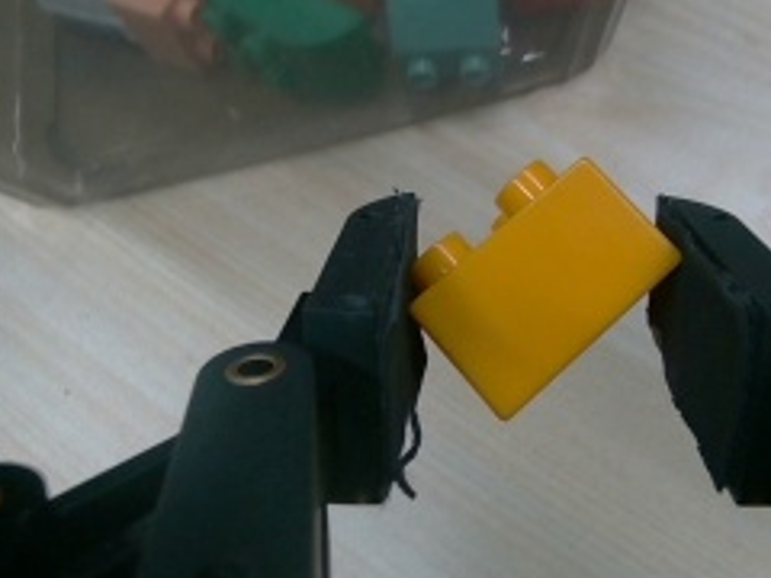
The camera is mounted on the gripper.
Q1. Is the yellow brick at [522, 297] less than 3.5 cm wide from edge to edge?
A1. yes

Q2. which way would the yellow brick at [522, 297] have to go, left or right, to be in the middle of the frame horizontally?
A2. left

